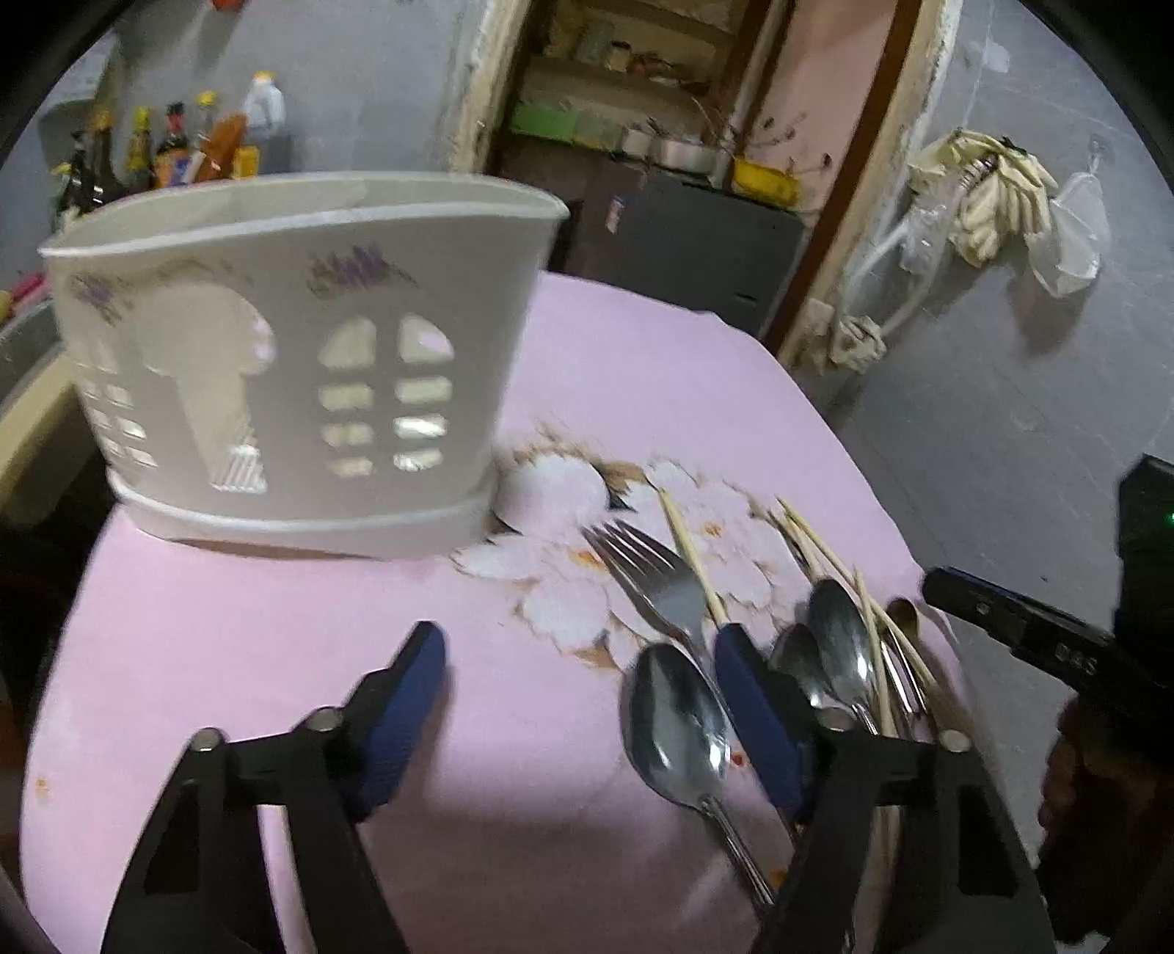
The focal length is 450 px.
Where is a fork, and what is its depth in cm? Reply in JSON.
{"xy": [658, 581], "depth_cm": 17.1}
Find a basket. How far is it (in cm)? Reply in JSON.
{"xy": [291, 356], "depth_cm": 9.3}
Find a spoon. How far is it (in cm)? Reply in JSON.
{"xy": [833, 617], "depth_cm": 16.7}
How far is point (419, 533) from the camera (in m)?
0.161
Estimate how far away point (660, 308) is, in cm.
42.3
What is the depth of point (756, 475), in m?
0.266
